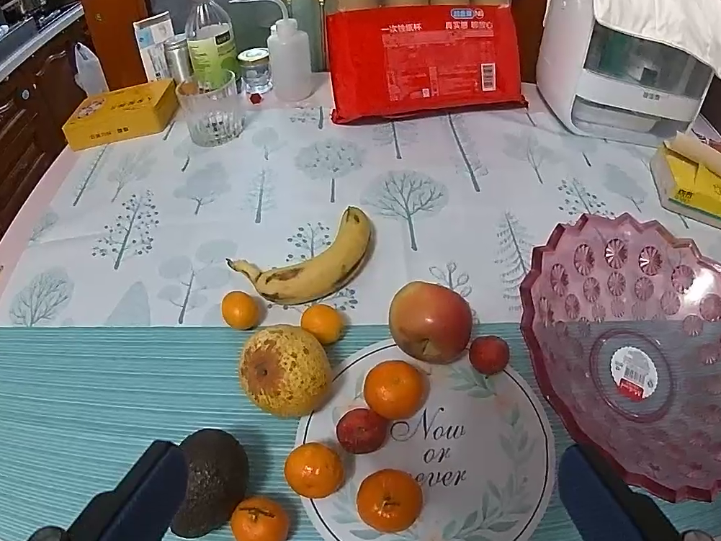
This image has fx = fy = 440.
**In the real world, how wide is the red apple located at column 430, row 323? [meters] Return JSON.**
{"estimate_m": 0.07}

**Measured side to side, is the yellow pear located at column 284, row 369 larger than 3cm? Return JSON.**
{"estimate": true}

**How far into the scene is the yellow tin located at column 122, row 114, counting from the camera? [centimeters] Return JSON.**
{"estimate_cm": 55}

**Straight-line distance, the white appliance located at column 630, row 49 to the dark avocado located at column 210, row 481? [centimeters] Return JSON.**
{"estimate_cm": 69}

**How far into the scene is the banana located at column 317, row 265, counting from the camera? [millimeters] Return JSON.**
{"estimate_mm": 391}

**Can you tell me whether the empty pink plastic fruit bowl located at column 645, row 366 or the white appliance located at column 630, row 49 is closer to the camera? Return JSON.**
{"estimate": "empty pink plastic fruit bowl"}

